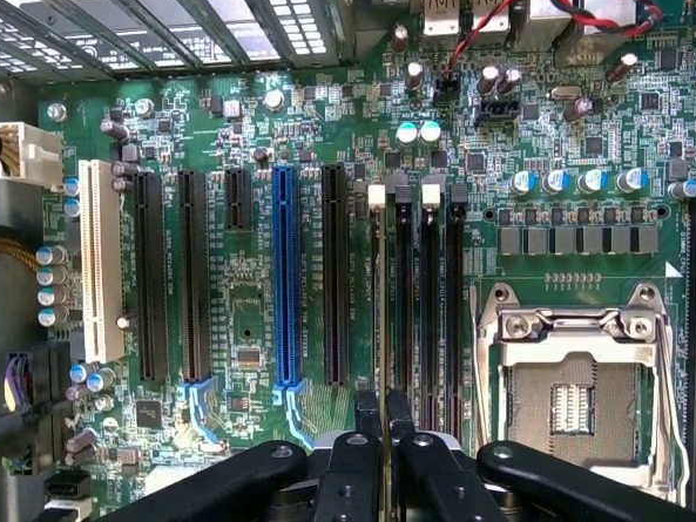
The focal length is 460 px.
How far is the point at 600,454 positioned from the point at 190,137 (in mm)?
216

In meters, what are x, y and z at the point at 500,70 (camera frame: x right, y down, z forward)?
(0.061, -0.076, 0.186)

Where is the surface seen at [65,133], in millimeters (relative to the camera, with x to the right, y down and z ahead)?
(-127, -58, 206)

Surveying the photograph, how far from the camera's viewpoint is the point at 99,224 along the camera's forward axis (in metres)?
0.190

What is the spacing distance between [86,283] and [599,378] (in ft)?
0.700

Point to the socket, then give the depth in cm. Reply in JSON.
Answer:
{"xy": [573, 392], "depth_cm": 18.4}

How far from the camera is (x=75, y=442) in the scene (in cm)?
19.9

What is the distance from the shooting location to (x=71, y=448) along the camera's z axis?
0.198 m

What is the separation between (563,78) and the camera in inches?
7.29

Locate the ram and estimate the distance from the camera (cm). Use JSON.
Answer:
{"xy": [379, 305], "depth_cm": 18.7}

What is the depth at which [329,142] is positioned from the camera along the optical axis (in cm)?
19.5

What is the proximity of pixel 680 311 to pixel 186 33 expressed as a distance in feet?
0.708

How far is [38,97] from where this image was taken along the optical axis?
0.677ft

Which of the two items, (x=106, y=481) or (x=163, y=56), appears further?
(x=106, y=481)

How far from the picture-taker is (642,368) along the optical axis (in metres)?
0.181

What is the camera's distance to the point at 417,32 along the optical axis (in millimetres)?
188

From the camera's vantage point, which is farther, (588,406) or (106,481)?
(106,481)

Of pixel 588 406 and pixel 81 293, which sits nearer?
pixel 588 406

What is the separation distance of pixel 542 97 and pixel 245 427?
0.186m
